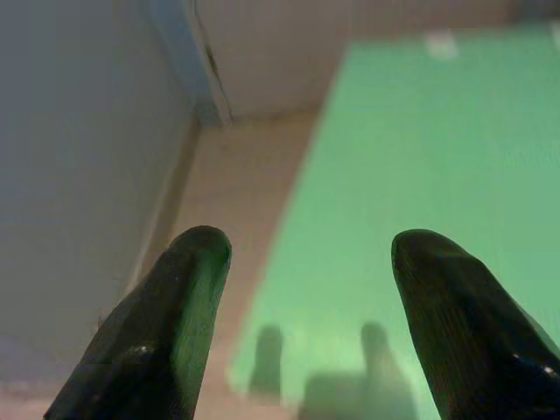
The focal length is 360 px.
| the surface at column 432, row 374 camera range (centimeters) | 7.5 |
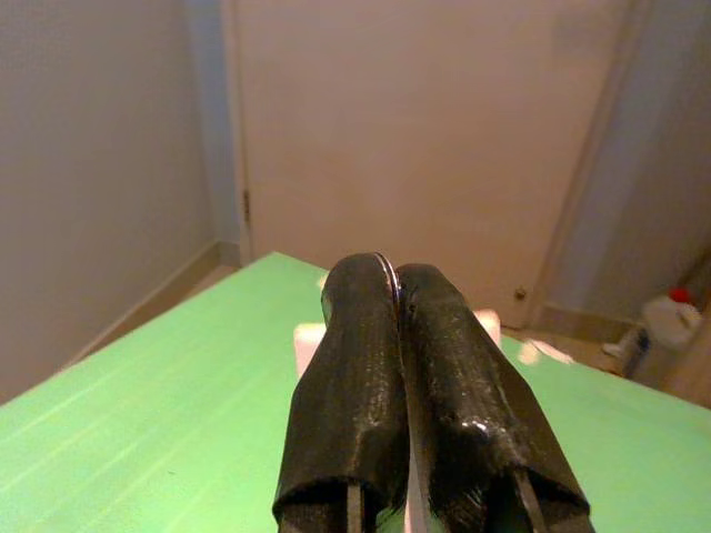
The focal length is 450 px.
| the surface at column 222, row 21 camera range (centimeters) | 102.7 |
